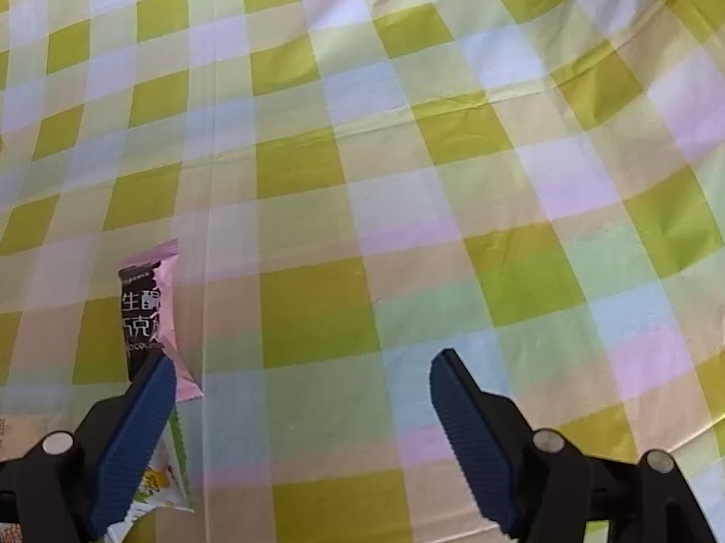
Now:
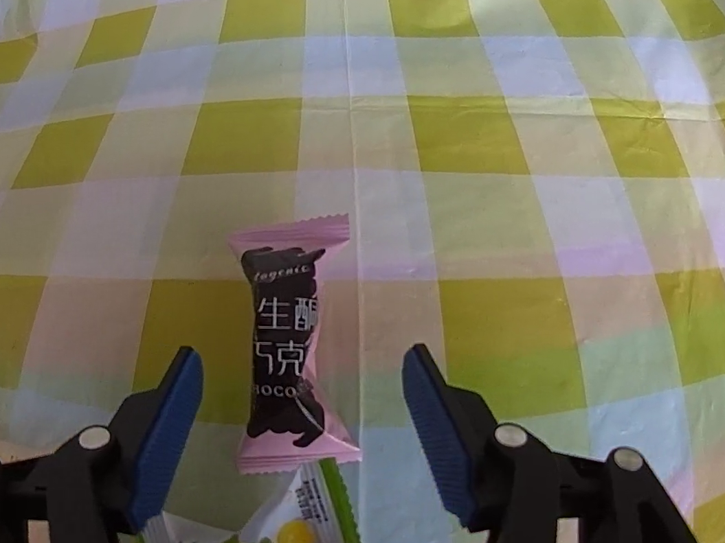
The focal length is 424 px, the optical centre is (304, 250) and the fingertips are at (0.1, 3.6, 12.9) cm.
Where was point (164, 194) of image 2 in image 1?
[92, 246]
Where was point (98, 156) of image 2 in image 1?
[51, 226]
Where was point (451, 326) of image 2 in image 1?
[268, 303]
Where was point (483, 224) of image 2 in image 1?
[300, 229]
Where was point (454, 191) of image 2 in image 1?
[281, 209]
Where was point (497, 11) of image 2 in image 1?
[338, 52]
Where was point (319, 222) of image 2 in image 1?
[166, 245]
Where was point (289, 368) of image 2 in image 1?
[140, 332]
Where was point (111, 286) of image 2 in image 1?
[61, 310]
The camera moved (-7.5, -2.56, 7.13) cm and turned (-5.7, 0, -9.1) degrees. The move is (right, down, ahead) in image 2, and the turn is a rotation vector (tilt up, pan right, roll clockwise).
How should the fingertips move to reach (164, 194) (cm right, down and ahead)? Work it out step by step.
Same point in image 1: (92, 246)
Lens distortion: too large to triangulate
Depth by eye ≈ 19.0 cm
Right of the camera ≈ -6.5 cm
Down from the camera ≈ -2.6 cm
Offset = (right, down, depth) − fingertips = (-6.5, -2.6, 19.0) − (0.1, 3.6, 12.9) = (-6.6, -6.2, 6.1) cm
Is that point where the fingertips would close? no
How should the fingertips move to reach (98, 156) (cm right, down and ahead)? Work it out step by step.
Same point in image 1: (51, 226)
Lens distortion: too large to triangulate
Depth by eye ≈ 20.9 cm
Right of the camera ≈ -11.3 cm
Down from the camera ≈ -5.2 cm
Offset = (right, down, depth) − fingertips = (-11.3, -5.2, 20.9) − (0.1, 3.6, 12.9) = (-11.4, -8.8, 8.0) cm
Is that point where the fingertips would close? no
